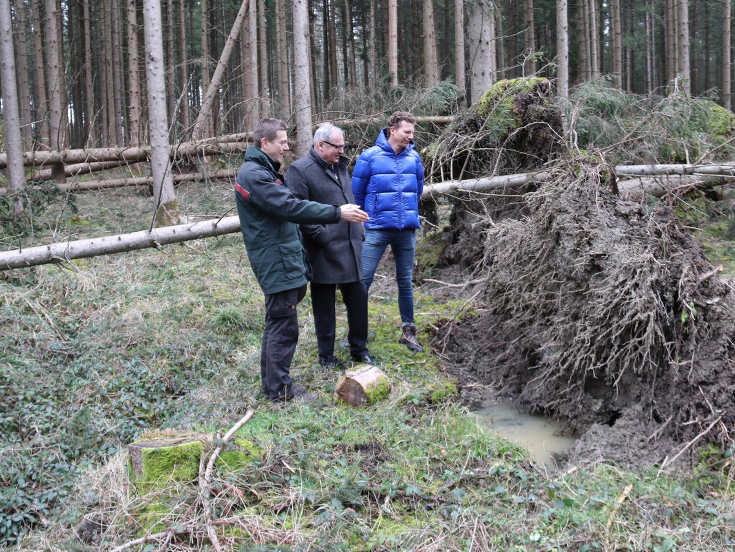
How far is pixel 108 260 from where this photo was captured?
7909 mm

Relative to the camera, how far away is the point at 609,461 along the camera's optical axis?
3830mm

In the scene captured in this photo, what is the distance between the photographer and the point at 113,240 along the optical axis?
5338 millimetres

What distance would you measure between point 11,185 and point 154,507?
8381mm

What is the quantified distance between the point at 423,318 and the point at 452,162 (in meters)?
2.42

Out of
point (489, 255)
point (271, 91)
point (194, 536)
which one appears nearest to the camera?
point (194, 536)

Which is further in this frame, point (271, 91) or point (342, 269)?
point (271, 91)

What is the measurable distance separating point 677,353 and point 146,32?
791 cm

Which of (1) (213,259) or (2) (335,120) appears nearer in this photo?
(1) (213,259)

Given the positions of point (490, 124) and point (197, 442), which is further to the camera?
point (490, 124)

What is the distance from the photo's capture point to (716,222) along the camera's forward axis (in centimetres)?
894

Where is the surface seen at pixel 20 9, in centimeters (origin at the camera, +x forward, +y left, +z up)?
(2012, 1183, 908)

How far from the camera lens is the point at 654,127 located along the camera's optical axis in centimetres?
817

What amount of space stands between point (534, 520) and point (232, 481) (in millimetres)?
1631

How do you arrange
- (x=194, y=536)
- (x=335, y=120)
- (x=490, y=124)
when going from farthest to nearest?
(x=335, y=120)
(x=490, y=124)
(x=194, y=536)

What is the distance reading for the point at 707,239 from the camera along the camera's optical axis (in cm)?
804

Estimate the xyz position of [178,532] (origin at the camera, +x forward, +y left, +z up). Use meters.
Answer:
(2.98, 0.95, -1.28)

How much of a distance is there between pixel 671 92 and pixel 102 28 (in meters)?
18.6

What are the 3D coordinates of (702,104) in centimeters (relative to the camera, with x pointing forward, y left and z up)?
(902, -498, 255)

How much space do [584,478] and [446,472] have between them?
817mm

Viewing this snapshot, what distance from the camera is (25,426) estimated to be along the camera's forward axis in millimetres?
4530

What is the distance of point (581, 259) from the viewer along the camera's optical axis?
4594 millimetres

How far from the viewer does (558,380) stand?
15.5 ft
